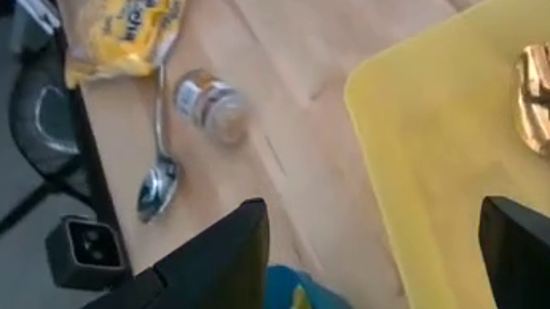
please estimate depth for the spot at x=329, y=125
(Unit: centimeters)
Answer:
I'd estimate 37.3 cm.
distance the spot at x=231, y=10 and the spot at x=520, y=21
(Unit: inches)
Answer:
My estimate is 10.4 in.
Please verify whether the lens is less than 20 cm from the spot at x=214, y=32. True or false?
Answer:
False.
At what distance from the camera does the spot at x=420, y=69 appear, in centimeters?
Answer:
Somewhere near 30.0 cm.
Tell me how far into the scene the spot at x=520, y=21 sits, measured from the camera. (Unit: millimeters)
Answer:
Close to 277 mm.
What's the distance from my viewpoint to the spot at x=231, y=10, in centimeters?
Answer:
Roughly 46.8 cm from the viewpoint.
